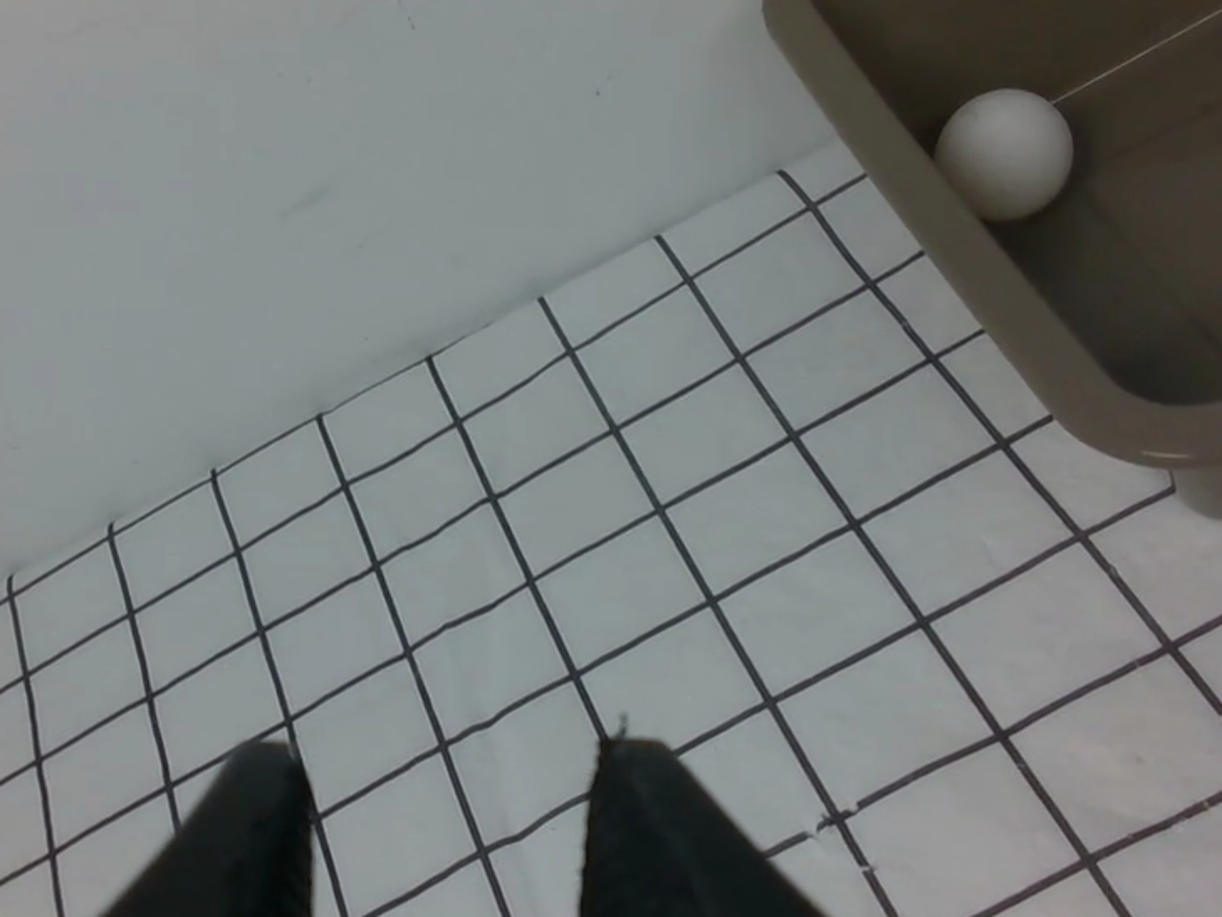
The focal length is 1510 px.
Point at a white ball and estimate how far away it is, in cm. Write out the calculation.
Position in the image: (1007, 133)
Edge pixels: (967, 104), (1052, 202)
Size in pixels = sqrt((1052 - 967)^2 + (202 - 104)^2) = 130 px
Physical size ≈ 4.0 cm
Depth = focal length * physical size / size in pixels = 1510 * 4.0 / 130 = 46.5 cm
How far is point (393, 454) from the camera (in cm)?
55.3
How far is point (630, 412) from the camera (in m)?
0.516
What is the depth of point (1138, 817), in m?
0.376
